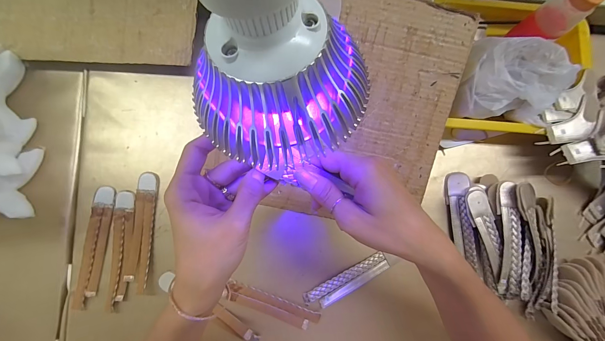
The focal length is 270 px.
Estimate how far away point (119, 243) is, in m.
0.342
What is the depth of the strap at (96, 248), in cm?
34.5
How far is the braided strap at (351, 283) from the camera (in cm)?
36.1
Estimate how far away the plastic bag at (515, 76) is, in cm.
35.6
